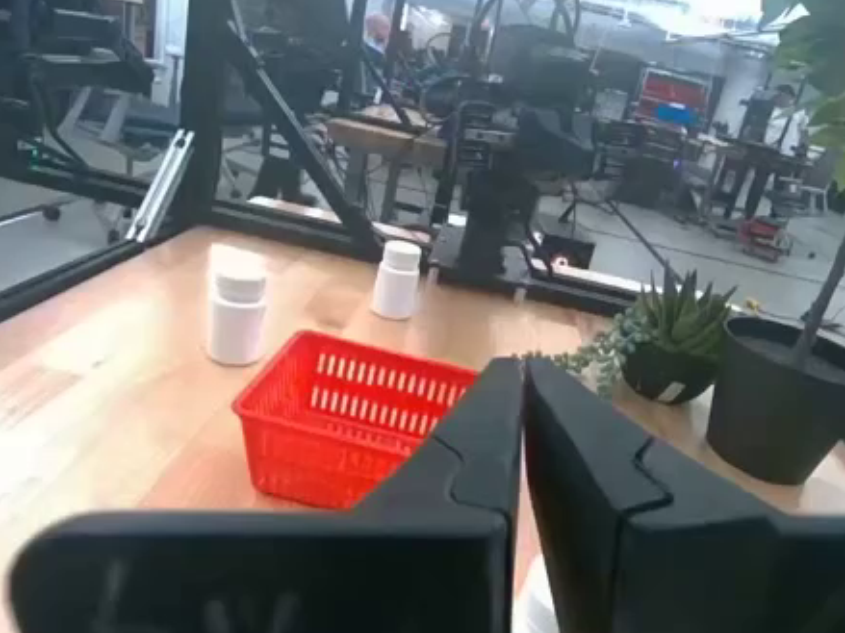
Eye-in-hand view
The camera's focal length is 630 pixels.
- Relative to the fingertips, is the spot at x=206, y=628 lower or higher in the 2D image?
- The spot at x=206, y=628 is lower in the 2D image.
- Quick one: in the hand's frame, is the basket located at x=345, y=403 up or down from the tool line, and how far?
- The gripper should go 16.1 cm down.
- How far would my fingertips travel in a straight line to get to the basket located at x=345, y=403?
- I'd put it at 33.5 cm.
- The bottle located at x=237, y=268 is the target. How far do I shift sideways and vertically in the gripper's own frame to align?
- Move the gripper 17.4 cm to the left and 8.6 cm down.
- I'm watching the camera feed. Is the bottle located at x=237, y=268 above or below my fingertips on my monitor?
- In the frame, the bottle located at x=237, y=268 is above the fingertips.
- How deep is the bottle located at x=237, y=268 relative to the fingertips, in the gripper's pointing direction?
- Estimated 34.8 cm.
